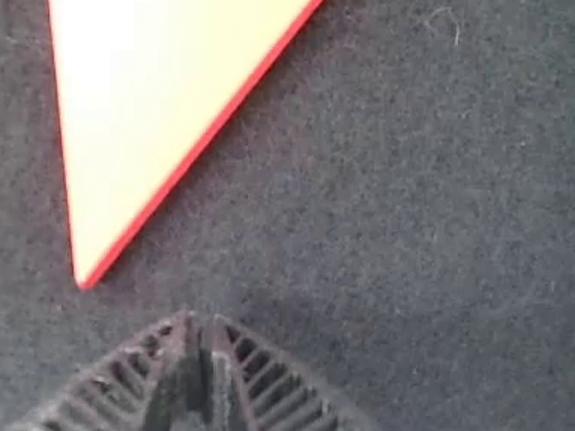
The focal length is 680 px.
How far is the spot at x=532, y=71 away from the spot at x=464, y=57 (inches)? Reply in plain English.

Close to 0.5 inches.

How far is the spot at x=359, y=170 away from the spot at x=215, y=72 (inches)? Reply in plain English.

Close to 1.4 inches.

How far is the spot at x=521, y=392 away from the spot at x=508, y=292 (inches)? Reply in plain English.

Close to 0.8 inches.

camera to the spot at x=215, y=72 distance pls
(in inches) Reply in plain English.

The spot at x=215, y=72 sits about 5.2 inches away.

The spot at x=521, y=392: less than 11 inches from camera? True or false?

True.

Let me know the depth of the spot at x=359, y=170. (in inches) Reply in plain English.

It's roughly 5.5 inches from the lens.

Depth to the spot at x=50, y=116, please. (in inches) Reply in plain English.

Maybe 5.5 inches.

